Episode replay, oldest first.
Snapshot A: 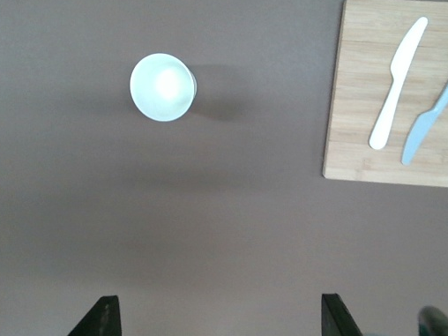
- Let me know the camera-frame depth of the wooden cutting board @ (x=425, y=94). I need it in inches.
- The wooden cutting board @ (x=425, y=94) is at a depth of 17 inches.
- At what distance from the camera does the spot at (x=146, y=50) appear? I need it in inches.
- The distance between the camera and the spot at (x=146, y=50) comes out to 19 inches.
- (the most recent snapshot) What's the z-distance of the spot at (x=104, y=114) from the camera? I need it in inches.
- The depth of the spot at (x=104, y=114) is 20 inches.
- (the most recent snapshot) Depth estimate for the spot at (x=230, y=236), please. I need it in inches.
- The distance between the camera and the spot at (x=230, y=236) comes out to 21 inches.
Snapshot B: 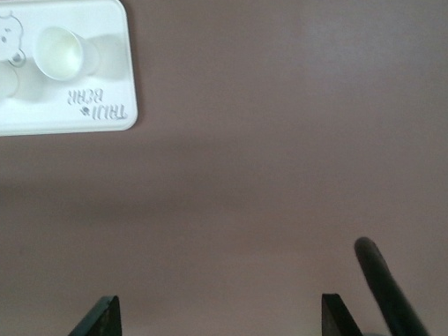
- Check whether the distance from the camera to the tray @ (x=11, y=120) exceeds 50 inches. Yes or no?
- No.
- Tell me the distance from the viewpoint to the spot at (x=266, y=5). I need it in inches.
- Measured from the camera, the spot at (x=266, y=5) is 22 inches away.
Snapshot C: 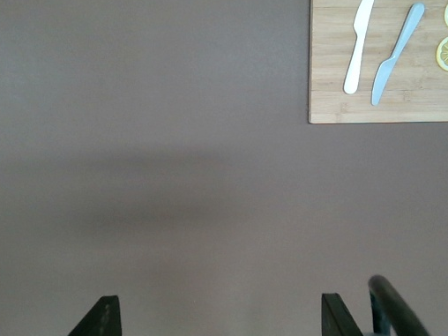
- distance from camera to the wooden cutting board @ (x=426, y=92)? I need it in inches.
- The estimated depth of the wooden cutting board @ (x=426, y=92) from the camera is 22 inches.
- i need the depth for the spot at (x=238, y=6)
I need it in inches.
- Looking through the camera, the spot at (x=238, y=6) is about 22 inches away.
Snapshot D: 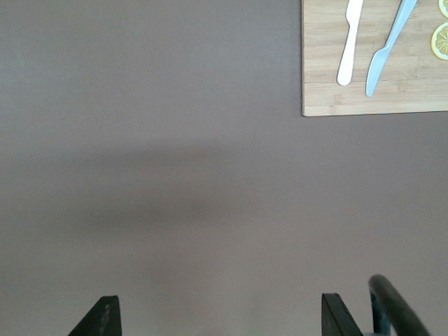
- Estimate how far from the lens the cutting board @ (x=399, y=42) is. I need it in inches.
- The cutting board @ (x=399, y=42) has a depth from the camera of 21 inches.
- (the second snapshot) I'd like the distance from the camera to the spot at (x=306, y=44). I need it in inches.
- Seen from the camera, the spot at (x=306, y=44) lies at a depth of 22 inches.
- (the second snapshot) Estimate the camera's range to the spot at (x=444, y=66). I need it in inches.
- From where the picture was taken, the spot at (x=444, y=66) is about 21 inches away.
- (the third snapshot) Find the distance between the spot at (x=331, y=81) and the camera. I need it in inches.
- Relative to the camera, the spot at (x=331, y=81) sits at a depth of 22 inches.
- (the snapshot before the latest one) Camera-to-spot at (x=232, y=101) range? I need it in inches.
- Measured from the camera, the spot at (x=232, y=101) is 23 inches away.
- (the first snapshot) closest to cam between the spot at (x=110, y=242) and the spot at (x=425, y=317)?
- The nearer to the camera, of the spot at (x=110, y=242) and the spot at (x=425, y=317), is the spot at (x=425, y=317).
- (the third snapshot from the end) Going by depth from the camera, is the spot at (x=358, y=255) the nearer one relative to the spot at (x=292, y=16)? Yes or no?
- Yes.
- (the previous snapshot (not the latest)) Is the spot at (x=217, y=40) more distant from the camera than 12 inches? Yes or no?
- Yes.
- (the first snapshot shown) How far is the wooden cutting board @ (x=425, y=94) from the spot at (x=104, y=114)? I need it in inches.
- The vector from the wooden cutting board @ (x=425, y=94) to the spot at (x=104, y=114) has a length of 17 inches.
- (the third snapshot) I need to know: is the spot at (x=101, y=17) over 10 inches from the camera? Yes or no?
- Yes.
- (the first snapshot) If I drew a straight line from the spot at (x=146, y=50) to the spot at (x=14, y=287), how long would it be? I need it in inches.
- distance from the spot at (x=146, y=50) to the spot at (x=14, y=287) is roughly 18 inches
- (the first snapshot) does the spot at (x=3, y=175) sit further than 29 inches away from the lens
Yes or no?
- No.
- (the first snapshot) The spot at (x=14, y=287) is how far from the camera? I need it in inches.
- Looking through the camera, the spot at (x=14, y=287) is about 23 inches away.
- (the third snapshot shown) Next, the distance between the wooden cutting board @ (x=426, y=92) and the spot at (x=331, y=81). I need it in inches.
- As the crow flies, the wooden cutting board @ (x=426, y=92) to the spot at (x=331, y=81) is 7 inches.
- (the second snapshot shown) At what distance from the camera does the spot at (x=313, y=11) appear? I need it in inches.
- Looking through the camera, the spot at (x=313, y=11) is about 21 inches away.
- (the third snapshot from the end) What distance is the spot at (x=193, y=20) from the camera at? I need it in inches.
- The distance between the camera and the spot at (x=193, y=20) comes out to 22 inches.
